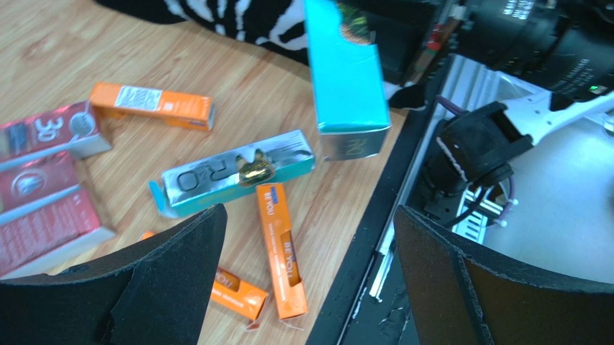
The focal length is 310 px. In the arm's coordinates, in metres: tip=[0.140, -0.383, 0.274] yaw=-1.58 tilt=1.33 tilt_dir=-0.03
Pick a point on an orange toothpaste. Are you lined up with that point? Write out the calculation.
Orange toothpaste: pixel (282, 252)
Going straight down, the gripper lands at: (289, 278)
Gap right in the picture ~ -0.008 m
Gap up in the picture ~ 0.029 m
Picture right, in the arm's axes = (cos(yaw), sin(yaw)) = (cos(-1.58), sin(-1.58)) = (-0.009, -1.000)
Picture up, in the arm's axes = (-sin(yaw), cos(yaw)) = (1.000, -0.009)
Move = gap right * picture right + gap up * picture up = -0.008 * (-0.009, -1.000) + 0.029 * (1.000, -0.009) = (0.029, 0.008) m
New position = tip + move = (0.140, -0.383) + (0.029, 0.008) = (0.169, -0.375) m
Distance to move = sqrt(0.029**2 + 0.008**2) = 0.030 m
Lined up (within 0.02 m)? 0.030 >= 0.02, so no
